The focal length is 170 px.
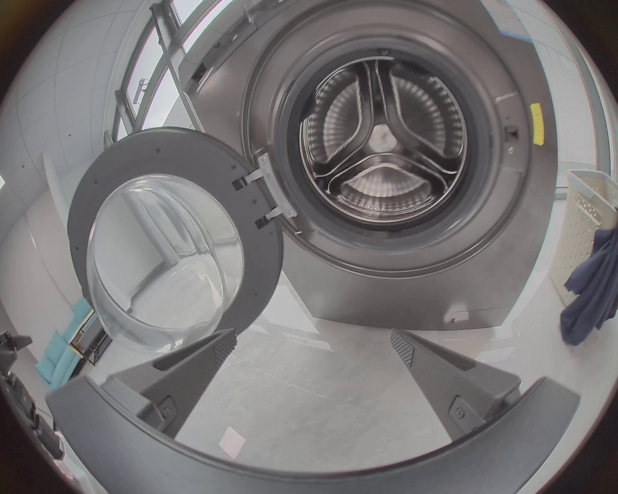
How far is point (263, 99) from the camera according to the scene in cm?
20.6

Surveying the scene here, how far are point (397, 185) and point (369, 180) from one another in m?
0.088

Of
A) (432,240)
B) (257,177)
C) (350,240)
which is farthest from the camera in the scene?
(350,240)

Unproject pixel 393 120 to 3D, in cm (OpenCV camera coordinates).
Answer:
(22.6, -34.0, 35.5)

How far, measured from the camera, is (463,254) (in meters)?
0.223

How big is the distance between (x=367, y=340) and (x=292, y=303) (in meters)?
0.369

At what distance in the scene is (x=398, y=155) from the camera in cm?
40.6

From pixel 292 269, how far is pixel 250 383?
433mm

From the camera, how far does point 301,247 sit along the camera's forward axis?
1.199 ft

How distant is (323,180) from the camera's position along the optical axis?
555 mm

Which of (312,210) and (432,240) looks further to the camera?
(312,210)

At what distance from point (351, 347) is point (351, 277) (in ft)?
0.832

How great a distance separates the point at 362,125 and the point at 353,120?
0.028 meters

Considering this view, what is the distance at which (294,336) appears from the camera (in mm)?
566

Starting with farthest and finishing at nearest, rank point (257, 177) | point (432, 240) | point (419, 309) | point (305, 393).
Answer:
point (305, 393)
point (419, 309)
point (257, 177)
point (432, 240)

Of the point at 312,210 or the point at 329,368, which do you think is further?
the point at 329,368

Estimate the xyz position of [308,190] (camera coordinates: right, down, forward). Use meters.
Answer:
(-0.001, -0.112, 0.323)

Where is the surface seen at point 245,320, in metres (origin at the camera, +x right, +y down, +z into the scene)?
(-0.141, 0.164, 0.340)

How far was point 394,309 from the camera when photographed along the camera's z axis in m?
0.376

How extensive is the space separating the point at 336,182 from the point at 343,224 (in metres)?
0.282

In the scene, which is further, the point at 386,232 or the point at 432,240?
the point at 386,232

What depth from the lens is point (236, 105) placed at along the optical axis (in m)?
0.222

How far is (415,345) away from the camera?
0.237 ft
